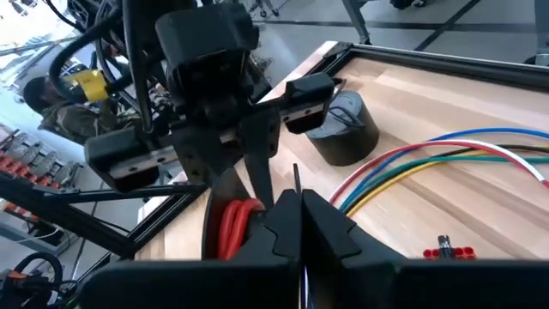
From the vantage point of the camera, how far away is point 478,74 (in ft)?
1.34

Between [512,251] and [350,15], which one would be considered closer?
[512,251]

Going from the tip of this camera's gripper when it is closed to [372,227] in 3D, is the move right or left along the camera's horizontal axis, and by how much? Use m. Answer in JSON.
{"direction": "right", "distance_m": 0.119}

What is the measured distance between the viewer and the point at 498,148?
1.036 ft

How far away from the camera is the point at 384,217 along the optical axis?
359 millimetres

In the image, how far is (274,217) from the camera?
77mm

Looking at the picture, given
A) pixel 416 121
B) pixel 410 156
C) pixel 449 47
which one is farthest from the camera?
pixel 449 47

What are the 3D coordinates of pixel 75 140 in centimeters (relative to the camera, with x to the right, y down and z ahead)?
(-152.3, -9.2, 211.7)

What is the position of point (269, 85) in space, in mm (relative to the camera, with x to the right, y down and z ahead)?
(-37, -692, 2869)

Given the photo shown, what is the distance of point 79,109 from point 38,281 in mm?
1840

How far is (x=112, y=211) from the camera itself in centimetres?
298.8

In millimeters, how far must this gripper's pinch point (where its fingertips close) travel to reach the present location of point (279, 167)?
456

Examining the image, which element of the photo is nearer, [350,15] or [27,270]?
[350,15]

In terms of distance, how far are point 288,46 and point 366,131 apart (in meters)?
3.21

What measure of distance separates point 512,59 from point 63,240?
4.28 meters

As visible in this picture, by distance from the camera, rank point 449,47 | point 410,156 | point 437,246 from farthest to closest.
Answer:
point 449,47
point 410,156
point 437,246

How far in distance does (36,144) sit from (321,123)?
5.48 m

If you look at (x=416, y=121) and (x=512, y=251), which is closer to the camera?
(x=512, y=251)

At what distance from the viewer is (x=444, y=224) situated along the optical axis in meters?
0.31

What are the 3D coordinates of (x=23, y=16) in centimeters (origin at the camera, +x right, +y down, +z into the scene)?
(-363.6, -197.1, 400.3)

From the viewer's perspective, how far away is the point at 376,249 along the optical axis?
0.06m

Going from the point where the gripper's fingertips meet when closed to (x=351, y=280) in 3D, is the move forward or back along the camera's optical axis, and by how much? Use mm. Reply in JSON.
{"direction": "back", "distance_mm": 53}

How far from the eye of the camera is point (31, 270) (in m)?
2.69

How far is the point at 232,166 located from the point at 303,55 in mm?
2946

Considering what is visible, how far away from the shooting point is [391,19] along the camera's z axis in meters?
2.32

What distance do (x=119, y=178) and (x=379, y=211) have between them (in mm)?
311

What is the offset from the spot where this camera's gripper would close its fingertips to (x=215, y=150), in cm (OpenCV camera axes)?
(-4.9, -2.0, 7.5)
